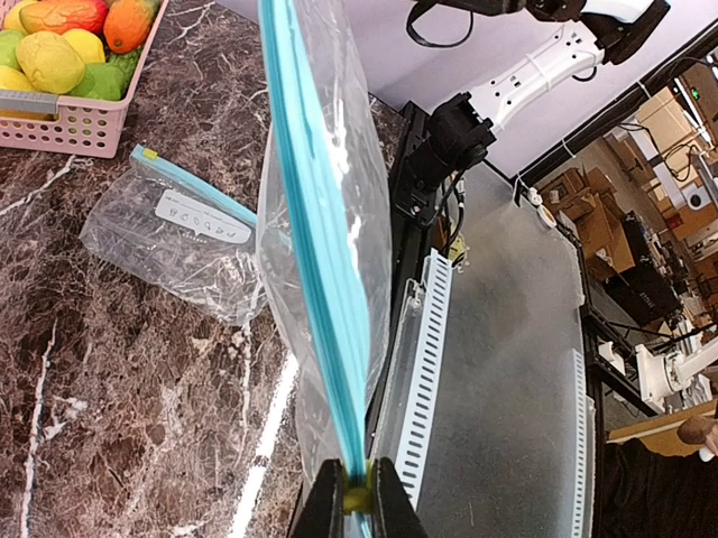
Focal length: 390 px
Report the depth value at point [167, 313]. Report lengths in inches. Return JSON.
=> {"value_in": 11.7}
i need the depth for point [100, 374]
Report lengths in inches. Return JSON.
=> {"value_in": 9.7}
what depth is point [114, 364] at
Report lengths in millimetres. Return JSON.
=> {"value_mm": 256}
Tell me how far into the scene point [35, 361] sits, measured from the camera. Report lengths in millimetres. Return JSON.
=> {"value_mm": 220}
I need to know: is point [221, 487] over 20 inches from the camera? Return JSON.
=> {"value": false}
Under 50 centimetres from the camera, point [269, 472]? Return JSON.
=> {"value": true}
